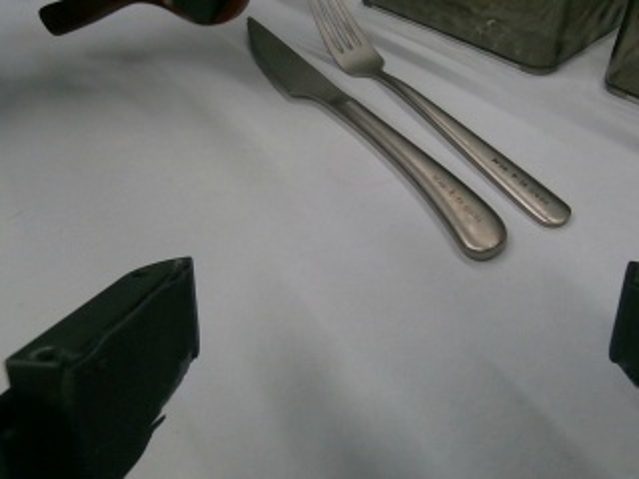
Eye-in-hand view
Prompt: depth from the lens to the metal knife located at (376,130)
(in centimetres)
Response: 19.6 cm.

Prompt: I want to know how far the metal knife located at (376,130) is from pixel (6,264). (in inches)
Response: 6.5 in.

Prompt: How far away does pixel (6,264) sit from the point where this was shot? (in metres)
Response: 0.191 m.

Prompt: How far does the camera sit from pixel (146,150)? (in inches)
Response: 8.9 in.

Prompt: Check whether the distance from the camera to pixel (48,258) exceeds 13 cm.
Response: Yes.

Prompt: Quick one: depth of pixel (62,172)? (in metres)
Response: 0.227 m.

